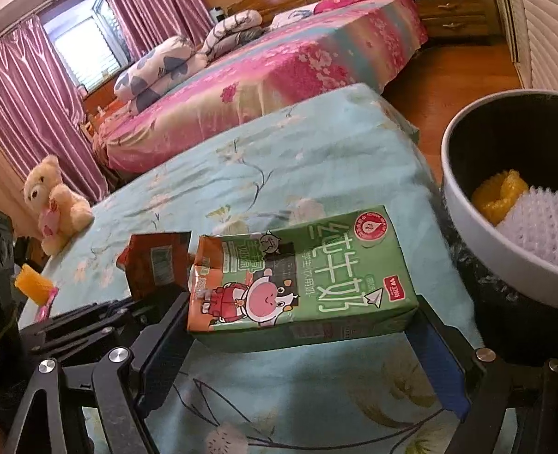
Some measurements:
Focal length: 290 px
* **foreground pick, the green milk carton near (298, 271) vs pixel (176, 9):** the green milk carton near (298, 271)
* **pixel (465, 130) range from camera:** 16.4 cm
* **further back: the white bin near (520, 262) or pixel (164, 3):** pixel (164, 3)
* **pixel (299, 451) depth from viewpoint:** 10.1 cm
* **estimated depth of pixel (455, 285):** 12.5 cm
